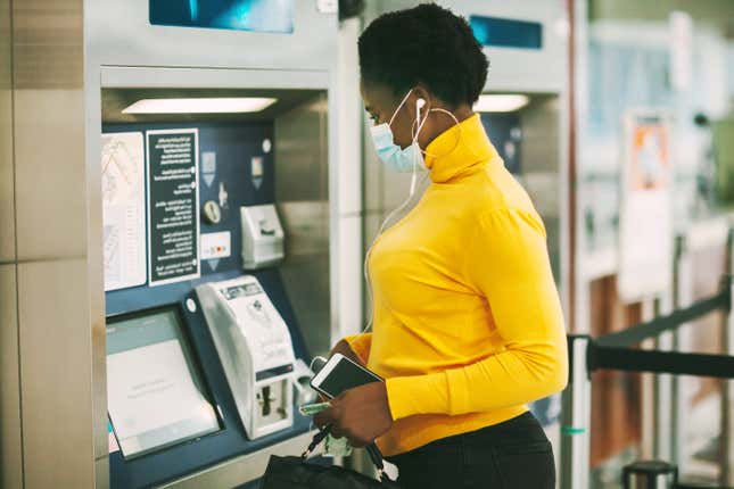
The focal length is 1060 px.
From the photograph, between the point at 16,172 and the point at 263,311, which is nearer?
the point at 16,172

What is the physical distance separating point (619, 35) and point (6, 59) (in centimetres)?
374

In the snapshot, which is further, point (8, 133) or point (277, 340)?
point (277, 340)

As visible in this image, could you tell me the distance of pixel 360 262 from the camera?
3211mm

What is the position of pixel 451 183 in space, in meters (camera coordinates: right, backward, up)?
(0.15, -1.92, 0.11)

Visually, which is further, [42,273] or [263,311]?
[263,311]

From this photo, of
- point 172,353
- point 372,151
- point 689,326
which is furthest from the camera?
point 689,326

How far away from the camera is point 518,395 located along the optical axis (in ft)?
5.98

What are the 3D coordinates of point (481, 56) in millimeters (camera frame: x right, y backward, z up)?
(209, -1928, 342)

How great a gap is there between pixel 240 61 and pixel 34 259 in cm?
62

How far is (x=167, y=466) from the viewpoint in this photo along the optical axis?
2279 millimetres

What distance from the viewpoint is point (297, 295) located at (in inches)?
107

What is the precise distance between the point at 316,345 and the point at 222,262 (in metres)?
0.33

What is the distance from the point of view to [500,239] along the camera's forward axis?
178cm

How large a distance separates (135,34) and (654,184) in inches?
144

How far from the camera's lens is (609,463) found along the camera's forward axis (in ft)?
17.1

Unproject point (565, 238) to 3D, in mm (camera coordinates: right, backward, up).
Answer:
(718, -3846, 23)

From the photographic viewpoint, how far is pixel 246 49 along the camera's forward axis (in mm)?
2328

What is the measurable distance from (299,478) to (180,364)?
67 cm

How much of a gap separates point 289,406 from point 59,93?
1.00 metres

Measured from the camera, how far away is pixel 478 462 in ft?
6.20

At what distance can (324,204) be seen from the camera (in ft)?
8.71

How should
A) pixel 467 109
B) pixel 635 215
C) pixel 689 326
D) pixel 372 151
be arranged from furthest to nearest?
pixel 689 326 > pixel 635 215 > pixel 372 151 > pixel 467 109
